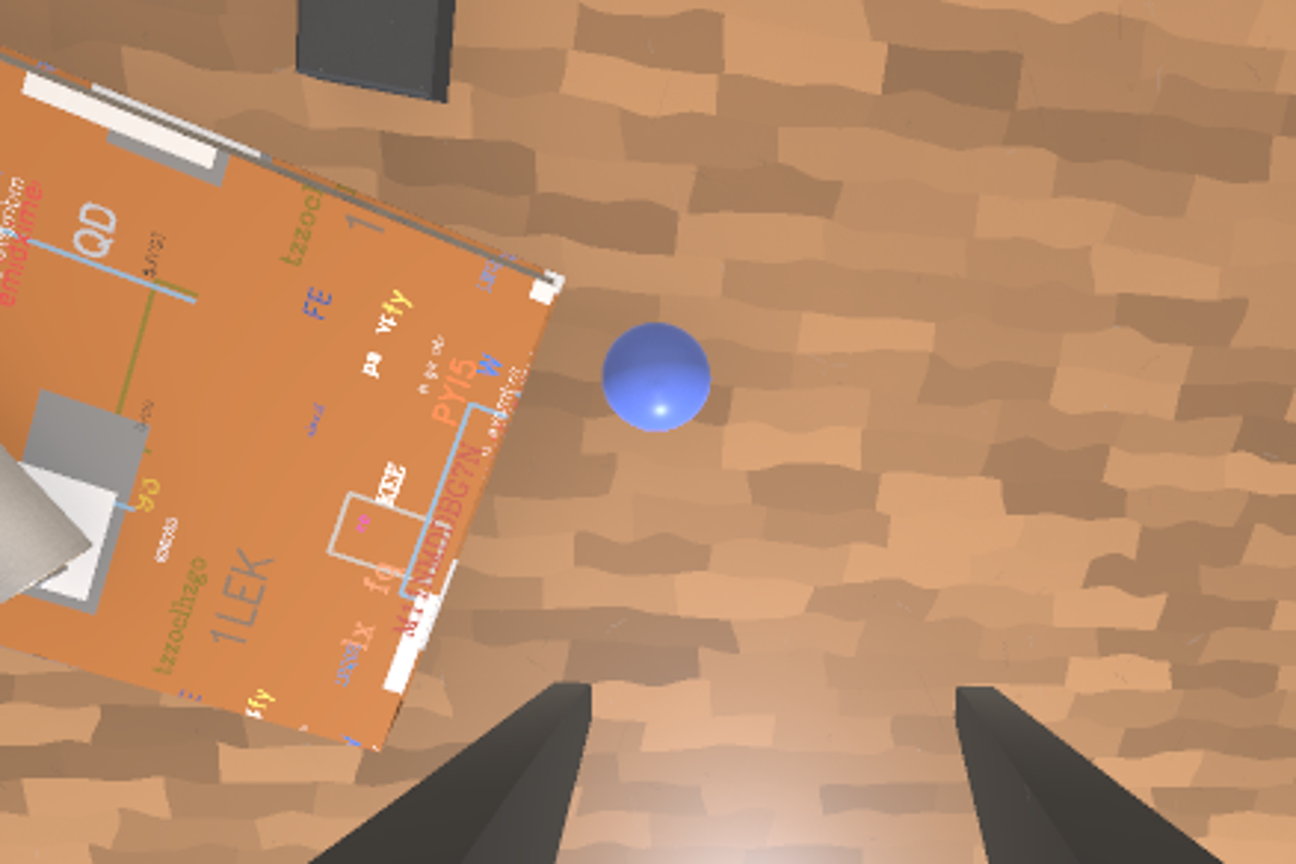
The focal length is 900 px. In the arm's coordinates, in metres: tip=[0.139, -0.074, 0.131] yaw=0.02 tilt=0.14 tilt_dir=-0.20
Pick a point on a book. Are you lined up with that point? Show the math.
Book: pixel (164, 374)
Where the gripper would land: (706, 421)
Offset right in the image ≈ -0.128 m
Offset up in the image ≈ 0.022 m
Image right, in the arm's axes = (cos(yaw), sin(yaw)) = (cos(0.02), sin(0.02)) = (1.000, 0.020)
Image up, in the arm's axes = (-sin(yaw), cos(yaw)) = (-0.020, 1.000)
Move = offset right * image right + offset up * image up = -0.128 * (1.000, 0.020) + 0.022 * (-0.020, 1.000) = (-0.128, 0.019) m
Goal = tip + move = (0.139, -0.074) + (-0.128, 0.019) = (0.011, -0.055) m
Length of the move = sqrt((-0.128)^2 + 0.019^2) = 0.129 m
Lined up (within 0.02 m)? 0.129 >= 0.02, so no
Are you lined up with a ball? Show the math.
Ball: pixel (655, 377)
Where the gripper would land: (706, 421)
Offset right in the image ≈ -0.014 m
Offset up in the image ≈ 0.019 m
Image right, in the arm's axes = (cos(yaw), sin(yaw)) = (cos(0.02), sin(0.02)) = (1.000, 0.020)
Image up, in the arm's axes = (-sin(yaw), cos(yaw)) = (-0.020, 1.000)
Move = offset right * image right + offset up * image up = -0.014 * (1.000, 0.020) + 0.019 * (-0.020, 1.000) = (-0.014, 0.019) m
Goal = tip + move = (0.139, -0.074) + (-0.014, 0.019) = (0.125, -0.055) m
Length of the move = sqrt((-0.014)^2 + 0.019^2) = 0.024 m
Lined up (within 0.02 m)? 0.024 >= 0.02, so no
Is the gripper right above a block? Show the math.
Block: pixel (374, 7)
Where the gripper would land: (706, 421)
Offset right in the image ≈ -0.073 m
Offset up in the image ≈ 0.102 m
Image right, in the arm's axes = (cos(yaw), sin(yaw)) = (cos(0.02), sin(0.02)) = (1.000, 0.020)
Image up, in the arm's axes = (-sin(yaw), cos(yaw)) = (-0.020, 1.000)
Move = offset right * image right + offset up * image up = -0.073 * (1.000, 0.020) + 0.102 * (-0.020, 1.000) = (-0.075, 0.101) m
Goal = tip + move = (0.139, -0.074) + (-0.075, 0.101) = (0.064, 0.027) m
Length of the move = sqrt((-0.075)^2 + 0.101^2) = 0.126 m
Lined up (within 0.02 m)? 0.126 >= 0.02, so no
